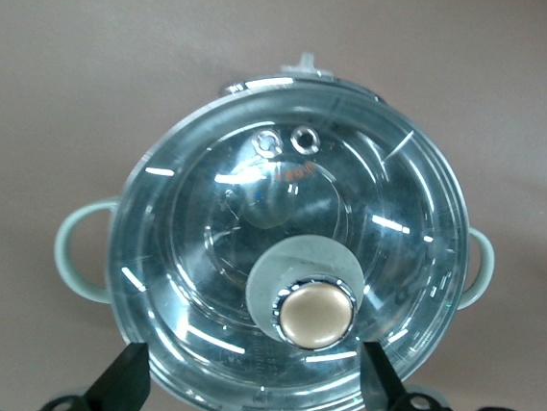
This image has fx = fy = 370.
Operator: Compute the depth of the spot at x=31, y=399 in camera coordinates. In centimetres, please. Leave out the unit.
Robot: 39.2
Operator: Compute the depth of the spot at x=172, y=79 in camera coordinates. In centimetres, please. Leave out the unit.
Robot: 33.5
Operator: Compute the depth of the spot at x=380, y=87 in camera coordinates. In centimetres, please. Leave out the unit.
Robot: 35.8
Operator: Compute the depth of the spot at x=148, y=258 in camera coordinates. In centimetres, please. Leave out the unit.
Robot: 25.0
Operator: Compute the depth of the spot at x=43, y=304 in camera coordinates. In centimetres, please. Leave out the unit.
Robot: 37.0
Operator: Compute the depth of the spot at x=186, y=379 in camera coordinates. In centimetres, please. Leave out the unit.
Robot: 26.2
